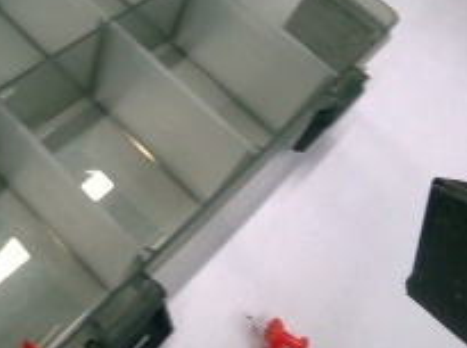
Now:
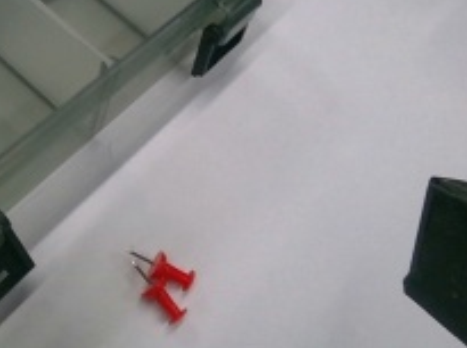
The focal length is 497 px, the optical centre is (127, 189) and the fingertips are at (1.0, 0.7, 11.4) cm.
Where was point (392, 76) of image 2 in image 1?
[466, 154]
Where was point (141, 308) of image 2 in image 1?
out of view
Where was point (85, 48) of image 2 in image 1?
[230, 136]
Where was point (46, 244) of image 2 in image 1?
[174, 307]
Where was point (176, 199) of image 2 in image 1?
[285, 267]
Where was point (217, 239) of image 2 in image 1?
[324, 307]
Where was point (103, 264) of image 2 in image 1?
[225, 328]
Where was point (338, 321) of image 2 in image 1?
out of view
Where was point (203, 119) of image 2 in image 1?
[303, 191]
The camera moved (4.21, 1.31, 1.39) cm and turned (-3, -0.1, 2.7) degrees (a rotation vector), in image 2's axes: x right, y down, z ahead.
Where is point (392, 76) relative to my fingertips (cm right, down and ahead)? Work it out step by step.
Same point in image 1: (466, 154)
Lens distortion: small
Without the rotation = (466, 154) rotated by (3, 0.1, -2.7) degrees = (467, 112)
Disparity in x = 467 - 392 = 75 px
Pixels from centre = 467 - 127 = 340 px
Depth = (focal length * move right - pixels from centre * move ahead) / disparity = (497 * 4.21 - 340 * 1.39) / 75 = (2092.37 - 472.6) / 75 = 1619.77 / 75 = 21.6 cm
Right of the camera = (x - centre x) * depth / focal length = (392 - 127) * 21.6 / 497 = 11.5 cm
Down from the camera = (y - centre y) * depth / focal length = (76 - 189) * 21.6 / 497 = -4.9 cm
From the fingertips = (right, down, depth) - fingertips = (11.5, -4.9, 21.6) - (1.0, 0.7, 11.4) = (10.5, -5.6, 10.2) cm
Between the fingers? no
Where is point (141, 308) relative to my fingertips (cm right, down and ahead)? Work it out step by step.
Same point in image 1: out of view, so can't triangulate
Depth ~ 15.1 cm
Right of the camera = (x - centre x) * depth / focal length = (141 - 127) * 15.1 / 497 = 0.4 cm
Down from the camera = (y - centre y) * depth / focal length = (308 - 189) * 15.1 / 497 = 3.6 cm
From the fingertips = (right, down, depth) - fingertips = (0.4, 3.6, 15.1) - (1.0, 0.7, 11.4) = (-0.6, 2.9, 3.7) cm
Between the fingers? no
